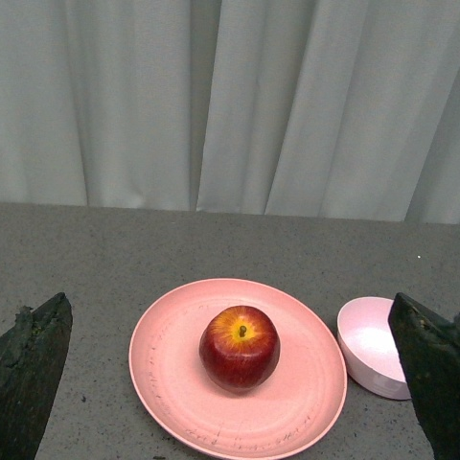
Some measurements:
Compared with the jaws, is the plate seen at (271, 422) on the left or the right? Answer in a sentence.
Relative to the gripper, the plate seen at (271, 422) is on the right.
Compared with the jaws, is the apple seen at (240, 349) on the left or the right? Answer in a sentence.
Relative to the gripper, the apple seen at (240, 349) is on the right.
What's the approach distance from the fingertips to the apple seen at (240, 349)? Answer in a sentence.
The approach depth from the fingertips to the apple seen at (240, 349) is about 17.6cm.
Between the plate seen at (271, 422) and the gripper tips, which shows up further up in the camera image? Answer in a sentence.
In the camera image, the gripper tips appear further up.
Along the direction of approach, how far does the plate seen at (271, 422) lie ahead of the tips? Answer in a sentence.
The gripper's remaining advance to be level with the plate seen at (271, 422) is 15.0cm.
